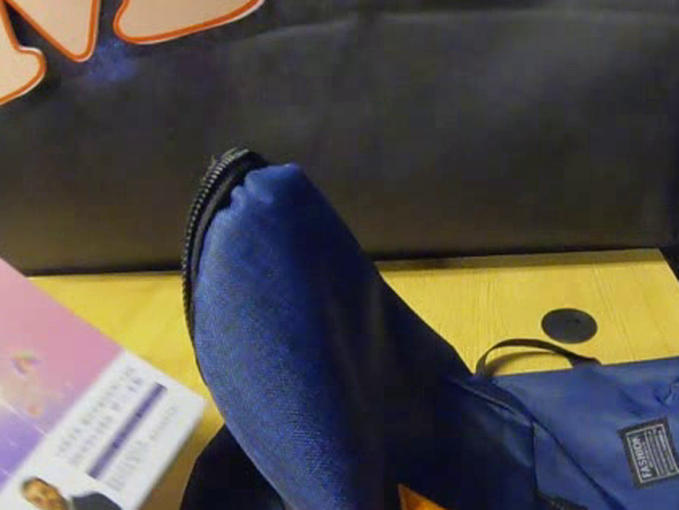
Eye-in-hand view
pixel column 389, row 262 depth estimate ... 58.0 cm
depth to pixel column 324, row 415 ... 10.9 cm
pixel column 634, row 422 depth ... 28.2 cm
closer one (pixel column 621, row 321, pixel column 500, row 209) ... Pixel column 621, row 321
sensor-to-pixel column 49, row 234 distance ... 63.4 cm
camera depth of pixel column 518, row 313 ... 47.3 cm
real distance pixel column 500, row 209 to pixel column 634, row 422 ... 28.6 cm
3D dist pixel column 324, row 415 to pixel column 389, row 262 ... 47.6 cm
